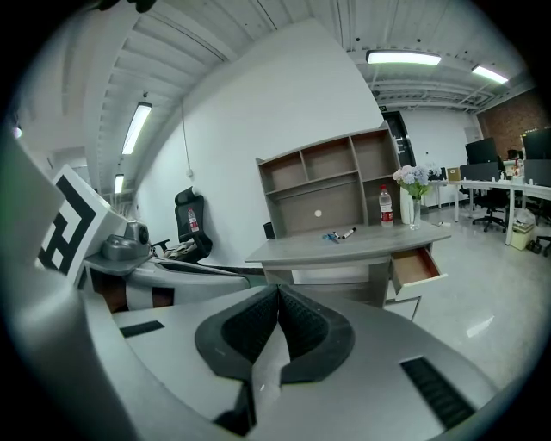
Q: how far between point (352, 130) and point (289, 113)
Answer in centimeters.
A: Somewhere around 47.6 cm.
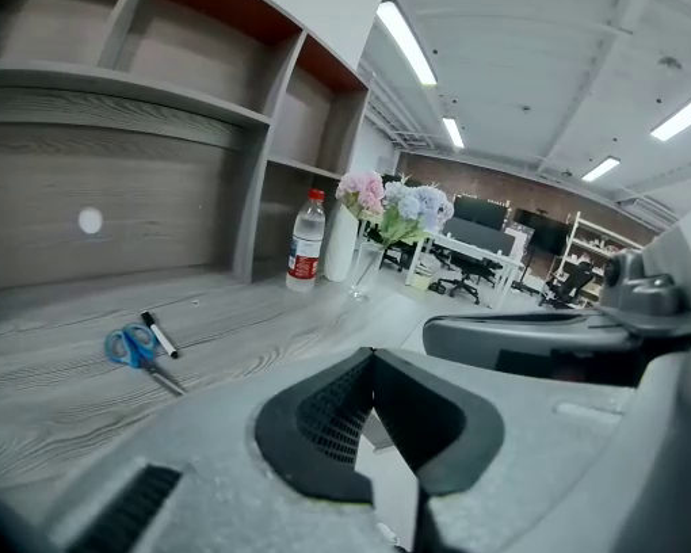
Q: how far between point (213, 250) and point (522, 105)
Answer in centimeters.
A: Somewhere around 375.2 cm.
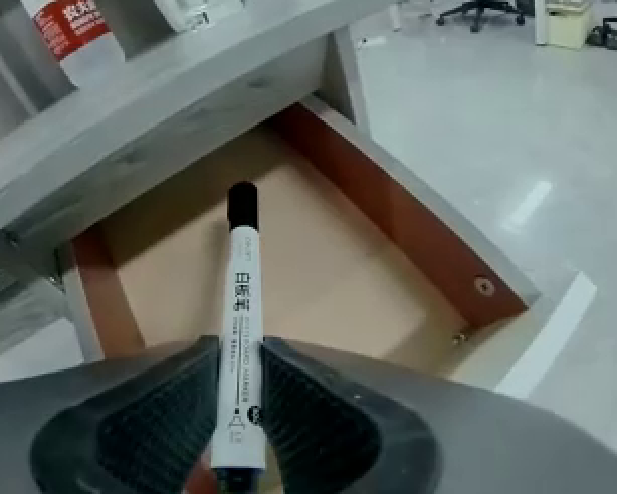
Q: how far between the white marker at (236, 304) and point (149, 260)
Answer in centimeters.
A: Somewhere around 11.3 cm.
